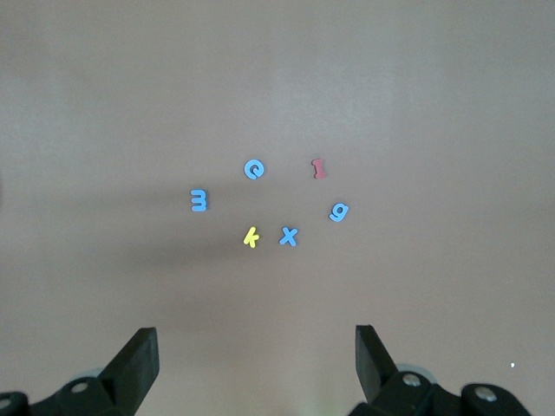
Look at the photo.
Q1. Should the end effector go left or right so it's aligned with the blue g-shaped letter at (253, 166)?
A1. left

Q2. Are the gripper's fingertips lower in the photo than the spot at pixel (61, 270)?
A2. yes

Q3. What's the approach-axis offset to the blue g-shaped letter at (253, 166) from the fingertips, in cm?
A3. 41.2

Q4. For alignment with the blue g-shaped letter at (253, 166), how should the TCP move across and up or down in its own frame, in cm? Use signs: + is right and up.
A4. (-2.8, 8.4)

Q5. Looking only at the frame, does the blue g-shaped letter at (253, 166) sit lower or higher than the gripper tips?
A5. higher

